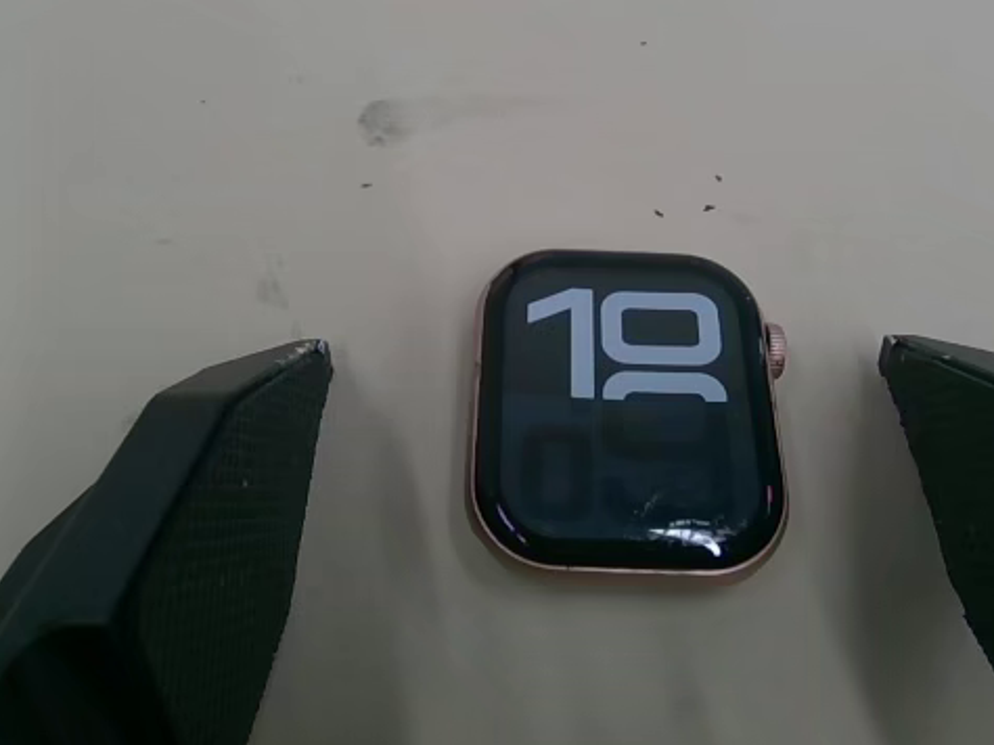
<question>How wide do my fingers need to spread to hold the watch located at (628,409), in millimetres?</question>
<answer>approximately 35mm</answer>
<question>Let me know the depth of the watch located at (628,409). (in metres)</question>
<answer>approximately 0.096m</answer>
